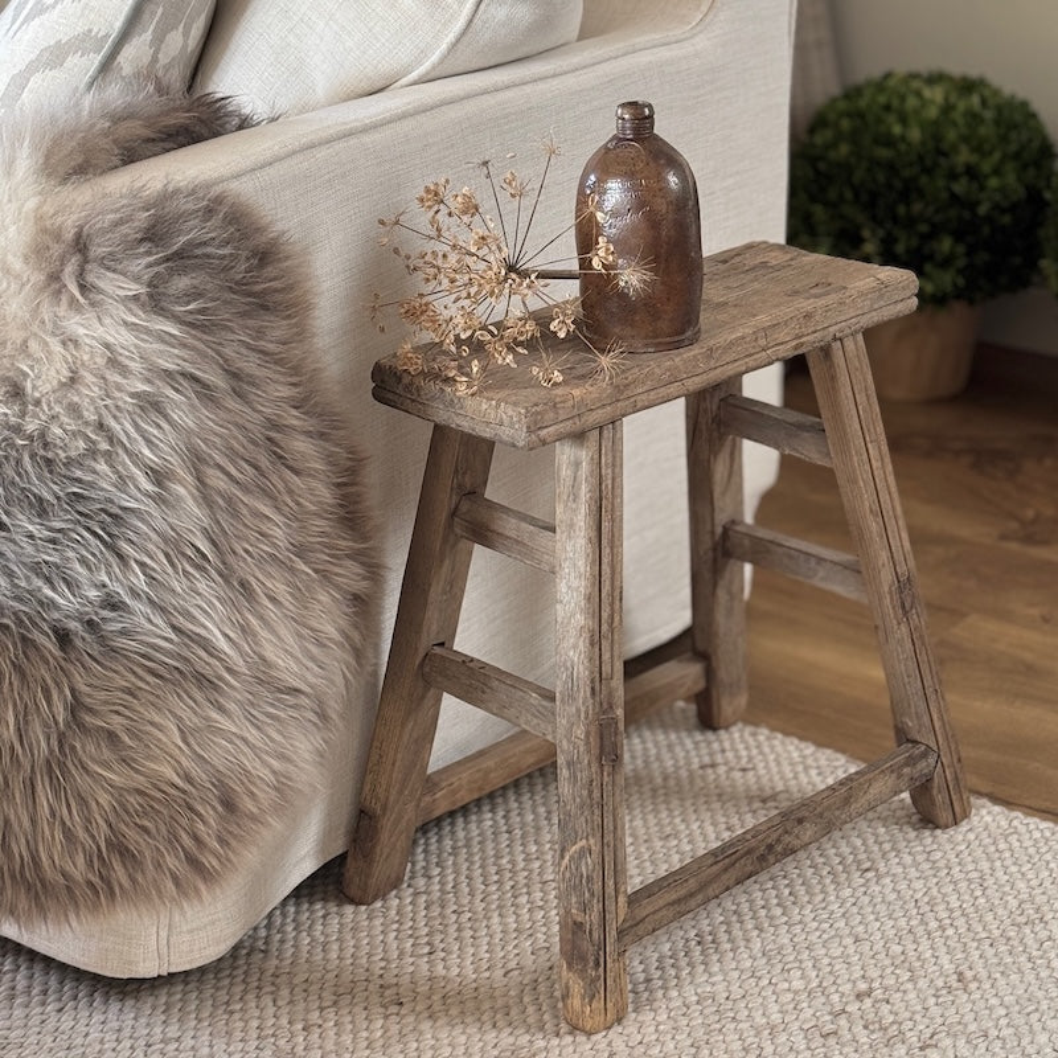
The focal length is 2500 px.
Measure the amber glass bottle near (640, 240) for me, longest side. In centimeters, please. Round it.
About 19 cm.
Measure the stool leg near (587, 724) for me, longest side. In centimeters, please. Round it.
About 47 cm.
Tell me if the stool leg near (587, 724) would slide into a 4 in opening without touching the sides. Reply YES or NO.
YES.
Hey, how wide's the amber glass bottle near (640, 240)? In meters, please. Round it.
About 0.09 m.
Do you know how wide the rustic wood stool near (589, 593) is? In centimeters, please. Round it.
About 56 cm.
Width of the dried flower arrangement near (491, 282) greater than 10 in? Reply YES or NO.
NO.
